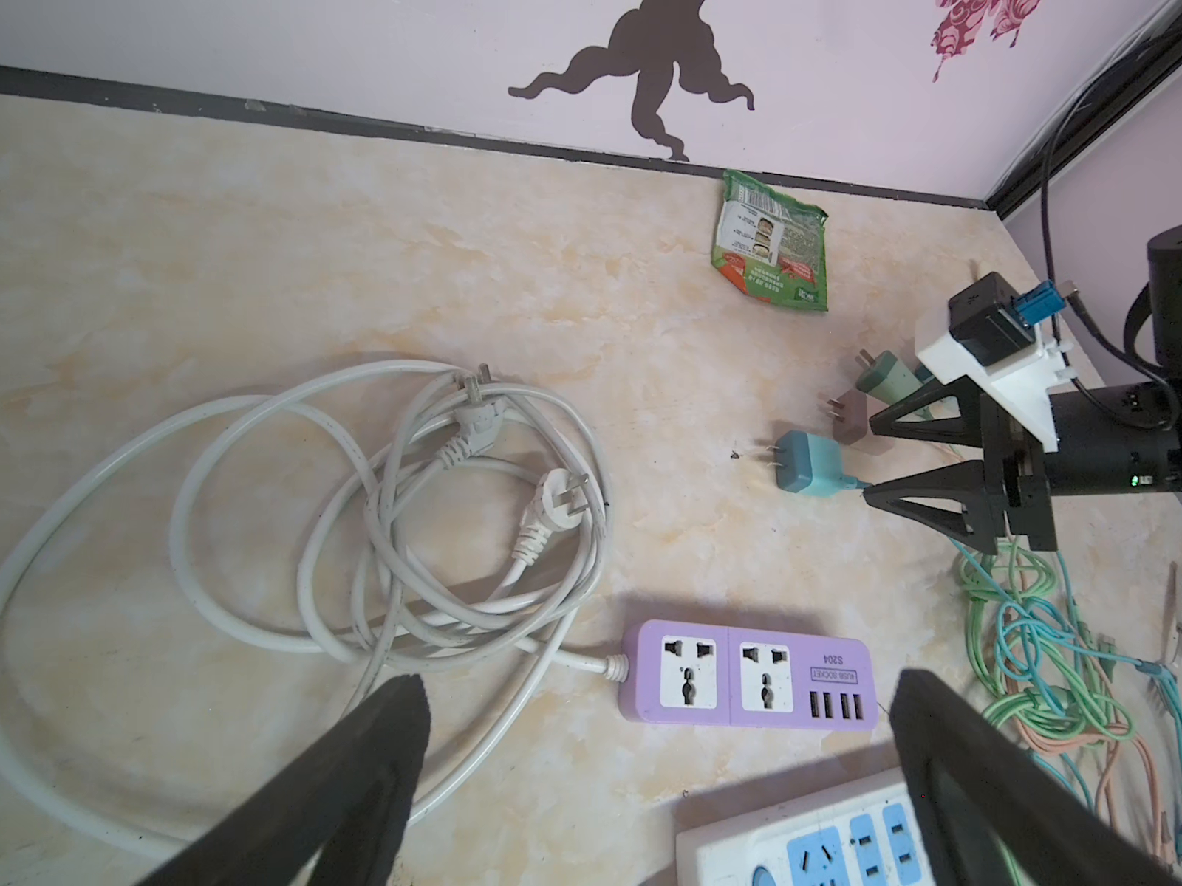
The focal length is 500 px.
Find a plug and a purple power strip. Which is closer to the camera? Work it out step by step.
Plug: at (808, 456), depth ≈ 37.7 cm
Purple power strip: at (710, 675), depth ≈ 28.1 cm
Depths: 28.1 < 37.7
Closer: purple power strip
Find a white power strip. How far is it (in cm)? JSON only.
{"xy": [843, 835], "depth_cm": 27.2}
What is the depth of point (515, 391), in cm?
31.3
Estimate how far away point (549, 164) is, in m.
0.45
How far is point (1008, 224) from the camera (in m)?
0.78
